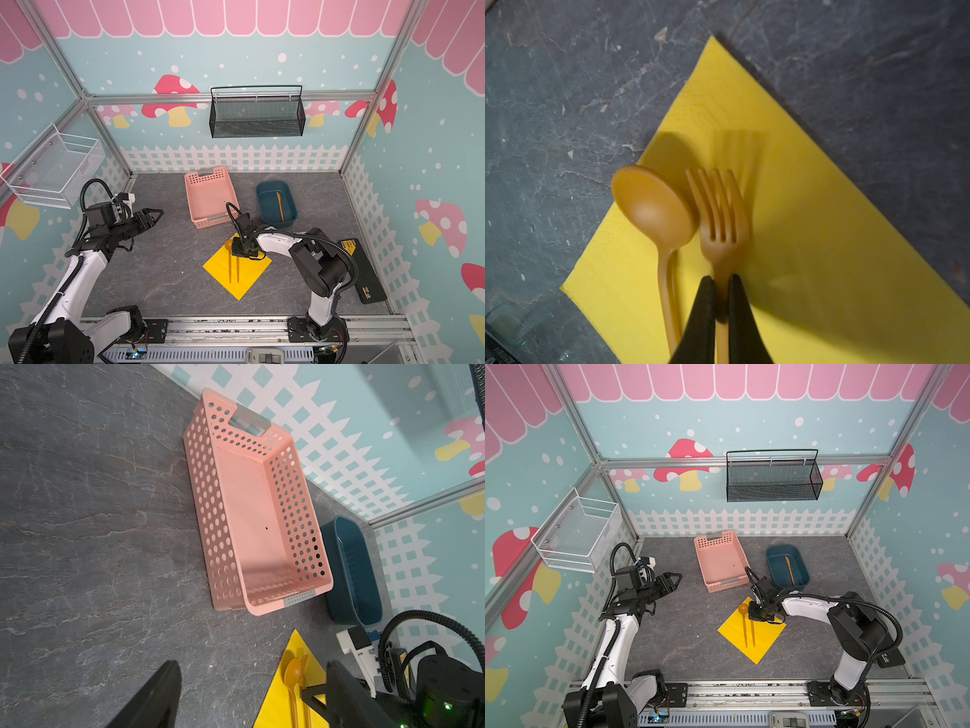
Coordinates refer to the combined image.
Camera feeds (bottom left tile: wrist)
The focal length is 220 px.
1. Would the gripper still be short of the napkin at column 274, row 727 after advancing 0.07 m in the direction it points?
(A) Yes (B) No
A
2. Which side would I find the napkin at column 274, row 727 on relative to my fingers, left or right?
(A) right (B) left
A
